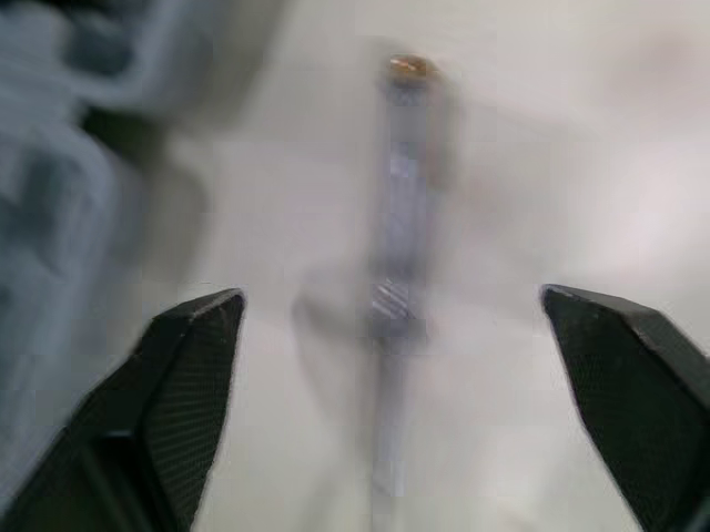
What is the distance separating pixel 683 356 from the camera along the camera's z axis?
2.54 inches

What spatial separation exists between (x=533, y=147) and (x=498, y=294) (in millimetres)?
37

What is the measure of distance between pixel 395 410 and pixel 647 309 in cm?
6.3

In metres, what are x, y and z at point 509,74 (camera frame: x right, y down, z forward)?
(0.038, -0.049, 0.108)

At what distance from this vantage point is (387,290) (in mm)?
113

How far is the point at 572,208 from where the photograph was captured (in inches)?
4.16

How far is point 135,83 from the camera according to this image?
11.2 centimetres

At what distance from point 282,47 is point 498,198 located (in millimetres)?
70

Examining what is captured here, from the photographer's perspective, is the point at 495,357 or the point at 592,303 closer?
the point at 592,303

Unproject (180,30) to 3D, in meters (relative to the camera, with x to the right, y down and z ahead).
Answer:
(-0.045, -0.062, 0.111)

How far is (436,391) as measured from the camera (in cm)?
11.1

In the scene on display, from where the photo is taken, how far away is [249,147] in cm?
11.7

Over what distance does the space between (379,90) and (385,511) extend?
4.34 inches

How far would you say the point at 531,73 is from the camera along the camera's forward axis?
10.7 centimetres

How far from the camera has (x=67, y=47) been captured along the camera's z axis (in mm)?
113

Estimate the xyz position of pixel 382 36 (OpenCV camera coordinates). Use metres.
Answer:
(0.007, -0.060, 0.112)

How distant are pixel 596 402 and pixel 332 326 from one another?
63 mm

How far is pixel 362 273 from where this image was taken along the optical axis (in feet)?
0.374

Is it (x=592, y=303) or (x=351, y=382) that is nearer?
(x=592, y=303)

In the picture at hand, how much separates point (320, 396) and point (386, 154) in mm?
66
